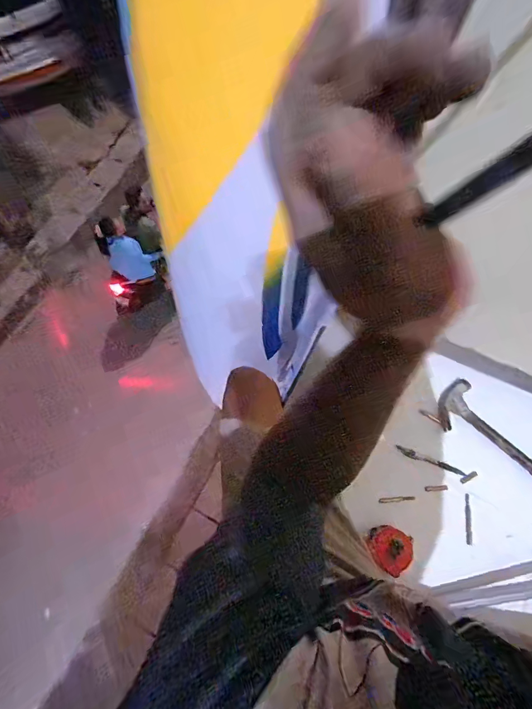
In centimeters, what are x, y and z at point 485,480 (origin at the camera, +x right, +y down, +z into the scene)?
(42.8, 24.6, 68.9)

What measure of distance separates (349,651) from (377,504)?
510mm

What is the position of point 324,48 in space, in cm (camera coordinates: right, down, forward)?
(2.0, -10.5, 12.1)

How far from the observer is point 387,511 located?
675 millimetres

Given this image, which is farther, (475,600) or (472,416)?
(472,416)

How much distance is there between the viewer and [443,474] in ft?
2.289

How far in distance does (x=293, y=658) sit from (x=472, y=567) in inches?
23.85

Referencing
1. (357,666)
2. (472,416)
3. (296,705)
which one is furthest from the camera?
(472,416)

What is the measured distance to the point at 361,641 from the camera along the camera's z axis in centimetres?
21.9

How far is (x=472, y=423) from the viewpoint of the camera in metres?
0.719

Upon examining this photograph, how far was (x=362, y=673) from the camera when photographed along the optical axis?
0.198m

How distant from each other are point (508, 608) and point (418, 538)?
16.0cm

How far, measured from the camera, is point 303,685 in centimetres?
18.2

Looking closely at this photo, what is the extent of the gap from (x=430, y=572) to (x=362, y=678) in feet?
1.785

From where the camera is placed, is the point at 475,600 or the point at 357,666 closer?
the point at 357,666

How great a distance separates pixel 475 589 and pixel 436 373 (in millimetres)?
392

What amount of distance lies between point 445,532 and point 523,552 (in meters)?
0.132

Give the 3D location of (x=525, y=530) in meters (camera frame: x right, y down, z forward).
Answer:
(0.474, 0.321, 0.646)

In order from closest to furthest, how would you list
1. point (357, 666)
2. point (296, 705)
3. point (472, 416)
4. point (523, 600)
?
point (296, 705), point (357, 666), point (523, 600), point (472, 416)

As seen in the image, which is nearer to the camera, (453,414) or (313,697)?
(313,697)

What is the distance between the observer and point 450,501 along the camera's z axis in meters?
0.681

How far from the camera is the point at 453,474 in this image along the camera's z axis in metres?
0.697

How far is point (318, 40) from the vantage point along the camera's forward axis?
0.120m
